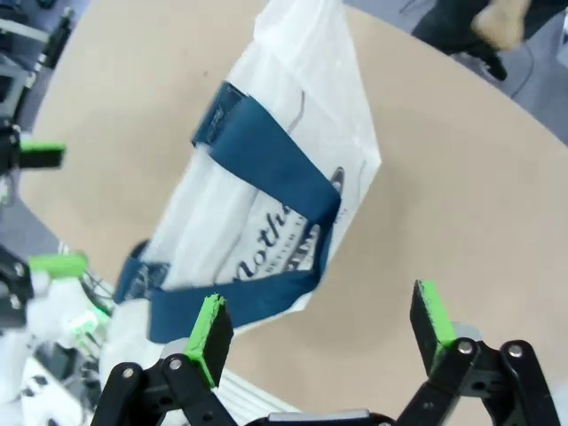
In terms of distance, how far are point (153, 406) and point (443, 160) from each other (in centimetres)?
42.5

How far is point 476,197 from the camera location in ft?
1.259

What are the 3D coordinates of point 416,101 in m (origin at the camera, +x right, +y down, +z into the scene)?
(0.188, -0.164, 0.392)

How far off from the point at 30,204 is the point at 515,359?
83.7 centimetres

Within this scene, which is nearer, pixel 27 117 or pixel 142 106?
pixel 142 106

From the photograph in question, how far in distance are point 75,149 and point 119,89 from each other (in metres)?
0.153

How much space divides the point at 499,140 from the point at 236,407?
23.69 inches

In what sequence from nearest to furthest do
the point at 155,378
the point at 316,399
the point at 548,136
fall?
the point at 155,378 → the point at 548,136 → the point at 316,399

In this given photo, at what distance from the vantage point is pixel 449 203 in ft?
1.294

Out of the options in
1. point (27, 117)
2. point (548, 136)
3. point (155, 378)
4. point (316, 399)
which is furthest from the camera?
point (27, 117)

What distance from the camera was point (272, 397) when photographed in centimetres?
49.0

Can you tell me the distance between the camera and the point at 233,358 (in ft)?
1.637

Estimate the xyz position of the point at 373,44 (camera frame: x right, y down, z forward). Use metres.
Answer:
(0.134, -0.250, 0.397)

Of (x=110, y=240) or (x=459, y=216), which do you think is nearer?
(x=459, y=216)

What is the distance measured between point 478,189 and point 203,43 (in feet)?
1.533

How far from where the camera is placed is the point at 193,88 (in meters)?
0.468

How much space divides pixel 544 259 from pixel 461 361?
440 mm

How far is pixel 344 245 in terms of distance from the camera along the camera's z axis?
17.15 inches

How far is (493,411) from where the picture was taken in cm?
7.8

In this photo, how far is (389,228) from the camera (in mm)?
419

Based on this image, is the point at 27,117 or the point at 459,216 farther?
the point at 27,117

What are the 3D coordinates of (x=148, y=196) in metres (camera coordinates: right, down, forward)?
(-0.214, -0.043, 0.507)

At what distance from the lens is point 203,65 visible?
461 mm
